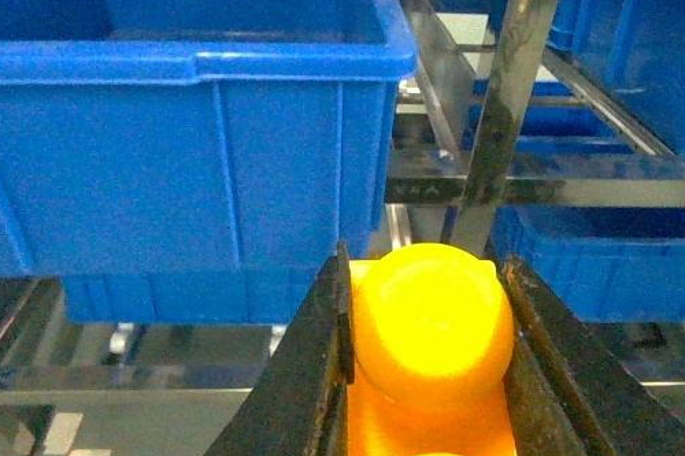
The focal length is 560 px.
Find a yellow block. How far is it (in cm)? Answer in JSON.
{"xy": [430, 326], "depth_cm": 8.4}
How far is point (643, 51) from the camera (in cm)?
61.3
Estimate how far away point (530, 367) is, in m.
0.08
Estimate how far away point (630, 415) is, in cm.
6.4
